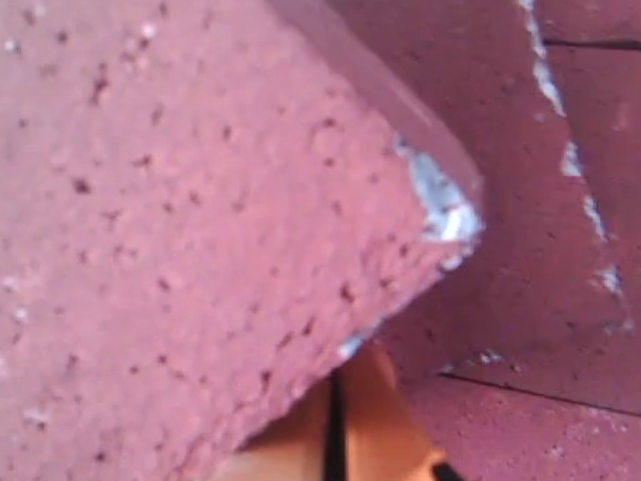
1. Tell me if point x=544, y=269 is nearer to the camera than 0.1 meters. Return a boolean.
false
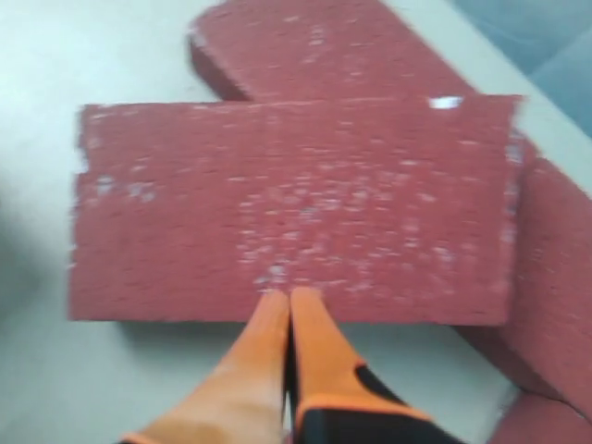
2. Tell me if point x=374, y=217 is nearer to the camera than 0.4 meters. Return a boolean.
true
